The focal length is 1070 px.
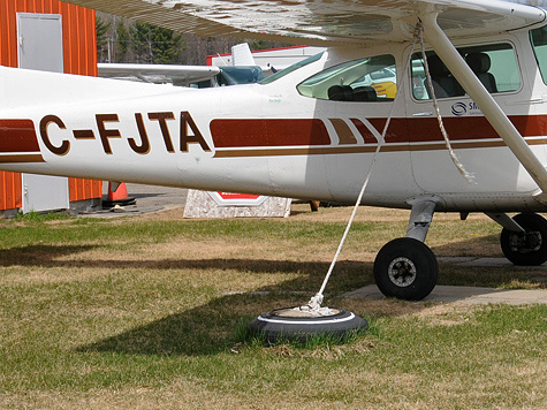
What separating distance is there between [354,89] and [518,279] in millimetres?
2495

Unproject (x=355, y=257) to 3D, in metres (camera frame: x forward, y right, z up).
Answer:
(12.35, 0.95, -0.61)

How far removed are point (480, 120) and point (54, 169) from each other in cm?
447

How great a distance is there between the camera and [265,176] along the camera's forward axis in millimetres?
10512

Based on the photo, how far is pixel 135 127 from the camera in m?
10.7

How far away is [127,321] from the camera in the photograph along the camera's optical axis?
8.74 metres

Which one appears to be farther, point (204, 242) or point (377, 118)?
point (204, 242)

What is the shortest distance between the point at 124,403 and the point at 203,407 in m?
0.47

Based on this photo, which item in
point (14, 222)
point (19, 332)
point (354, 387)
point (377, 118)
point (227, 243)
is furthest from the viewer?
point (14, 222)

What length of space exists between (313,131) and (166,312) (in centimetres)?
240

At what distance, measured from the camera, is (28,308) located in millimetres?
9470

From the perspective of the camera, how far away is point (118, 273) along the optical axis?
1146cm

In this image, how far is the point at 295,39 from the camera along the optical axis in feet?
33.7

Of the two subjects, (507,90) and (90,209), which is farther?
(90,209)

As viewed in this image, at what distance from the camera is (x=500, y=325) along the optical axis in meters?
7.96

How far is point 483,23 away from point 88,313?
427 cm

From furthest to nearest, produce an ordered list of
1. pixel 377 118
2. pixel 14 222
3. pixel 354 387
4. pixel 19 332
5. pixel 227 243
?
pixel 14 222 → pixel 227 243 → pixel 377 118 → pixel 19 332 → pixel 354 387

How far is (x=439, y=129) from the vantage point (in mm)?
9808

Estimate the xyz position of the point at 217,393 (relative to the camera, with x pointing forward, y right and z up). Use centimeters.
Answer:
(644, -34, -113)

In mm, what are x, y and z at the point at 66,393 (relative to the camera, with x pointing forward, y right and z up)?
(6550, -1253, -1140)

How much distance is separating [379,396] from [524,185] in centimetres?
398

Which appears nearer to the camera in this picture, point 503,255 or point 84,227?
point 503,255

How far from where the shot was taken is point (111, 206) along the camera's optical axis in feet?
61.7
